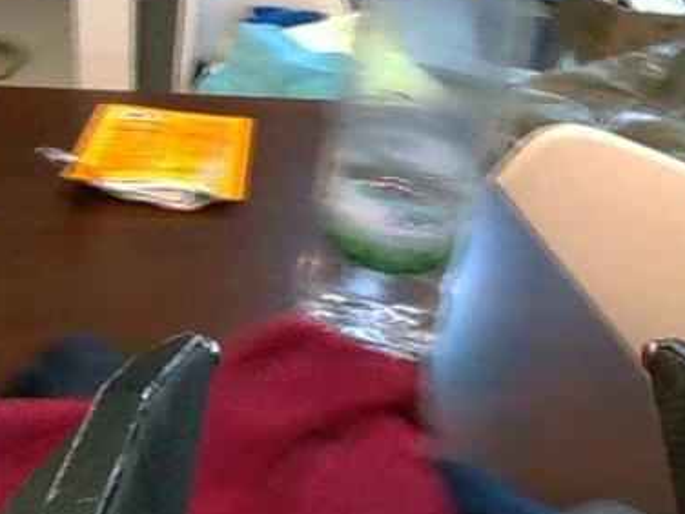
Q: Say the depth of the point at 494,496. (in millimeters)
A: 275 mm.
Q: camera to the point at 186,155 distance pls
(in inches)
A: 22.6 in.
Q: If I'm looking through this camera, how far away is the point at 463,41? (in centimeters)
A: 31.2 cm.
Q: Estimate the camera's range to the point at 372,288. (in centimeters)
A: 38.3 cm.
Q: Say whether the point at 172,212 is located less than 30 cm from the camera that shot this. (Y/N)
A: N.
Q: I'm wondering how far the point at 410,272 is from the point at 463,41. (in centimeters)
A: 11.9 cm.
